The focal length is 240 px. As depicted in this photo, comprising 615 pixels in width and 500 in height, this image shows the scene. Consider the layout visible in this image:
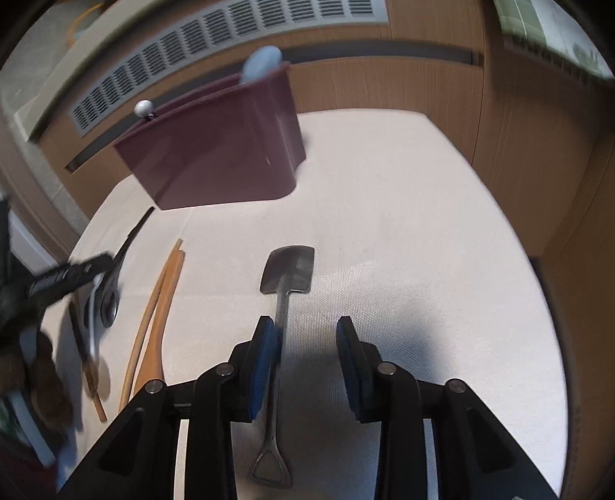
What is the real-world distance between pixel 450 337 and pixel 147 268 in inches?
9.55

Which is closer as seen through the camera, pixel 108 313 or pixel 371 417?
pixel 371 417

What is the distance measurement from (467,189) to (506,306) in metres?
0.11

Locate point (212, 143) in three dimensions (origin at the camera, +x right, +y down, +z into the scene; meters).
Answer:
(-0.074, -0.084, 0.165)

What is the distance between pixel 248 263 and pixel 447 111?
14.08 inches

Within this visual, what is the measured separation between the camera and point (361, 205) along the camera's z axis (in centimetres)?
18.1

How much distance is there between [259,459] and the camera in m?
0.09

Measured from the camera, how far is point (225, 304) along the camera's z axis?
14.9cm

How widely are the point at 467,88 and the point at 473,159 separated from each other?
0.441 ft

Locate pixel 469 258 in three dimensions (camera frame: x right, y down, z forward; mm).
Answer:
(107, 4, 133)

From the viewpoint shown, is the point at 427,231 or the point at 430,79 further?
the point at 430,79

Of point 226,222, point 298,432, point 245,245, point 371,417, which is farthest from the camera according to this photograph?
point 226,222

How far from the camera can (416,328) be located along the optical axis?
4.55 inches

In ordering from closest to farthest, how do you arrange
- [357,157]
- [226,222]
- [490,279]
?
[490,279] → [226,222] → [357,157]

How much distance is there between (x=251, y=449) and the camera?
89 mm

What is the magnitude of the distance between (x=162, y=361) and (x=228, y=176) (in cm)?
15.4

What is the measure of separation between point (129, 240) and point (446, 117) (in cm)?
47.0

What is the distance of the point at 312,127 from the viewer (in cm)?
28.9

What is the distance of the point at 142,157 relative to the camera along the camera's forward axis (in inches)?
7.15

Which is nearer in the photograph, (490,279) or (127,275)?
(490,279)

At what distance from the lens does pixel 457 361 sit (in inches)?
3.87

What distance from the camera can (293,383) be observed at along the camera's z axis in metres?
0.11

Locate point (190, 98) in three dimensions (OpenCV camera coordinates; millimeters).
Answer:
(-125, -165, 199)
